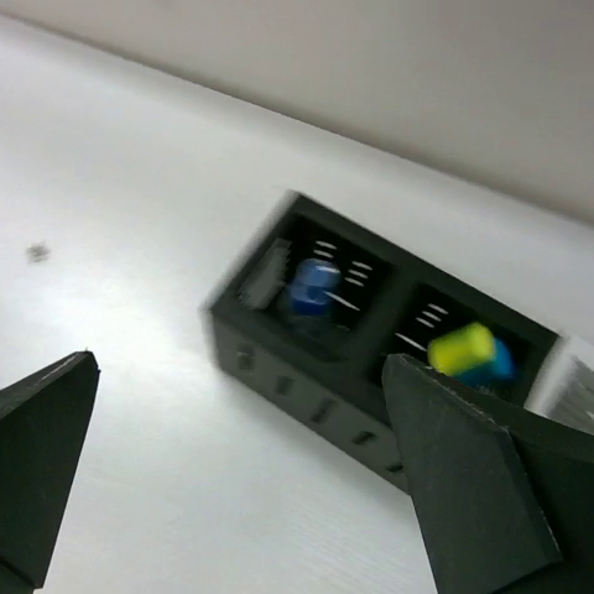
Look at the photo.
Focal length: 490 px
Question for the scene: gripper goes 14 cm ahead in its facing direction — is the black two-compartment box at <340, 385> still beyond it?
A) No B) Yes
A
Looking at this frame, how far are the fingertips from the white perforated box at <587, 385>?
A) 54.0 cm B) 17.7 cm C) 37.3 cm D) 25.7 cm
D
Is the robot's tool lined up with the blue-capped bottle at <314, 282>, allowing 4.3 cm of error?
A) No B) Yes
A
In the direction the gripper is pointing, how far off is the blue-capped bottle at <314, 282>?
A) 21.6 cm B) 10.5 cm
B
From the wrist camera, does the black two-compartment box at <340, 385> show up left or right of the gripper?
A) left B) right
B
